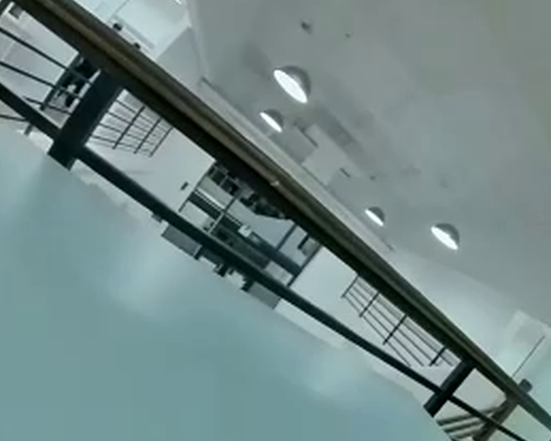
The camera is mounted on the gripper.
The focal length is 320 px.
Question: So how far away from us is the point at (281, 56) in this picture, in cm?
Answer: approx. 534.2 cm

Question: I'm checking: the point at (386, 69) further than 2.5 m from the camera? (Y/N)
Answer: Y

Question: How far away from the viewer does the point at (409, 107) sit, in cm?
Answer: approx. 422.0 cm

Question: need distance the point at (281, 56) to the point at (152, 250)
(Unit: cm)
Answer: approx. 538.2 cm

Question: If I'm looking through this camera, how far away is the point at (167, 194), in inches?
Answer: approx. 298.2 in

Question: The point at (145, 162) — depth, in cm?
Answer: approx. 699.3 cm

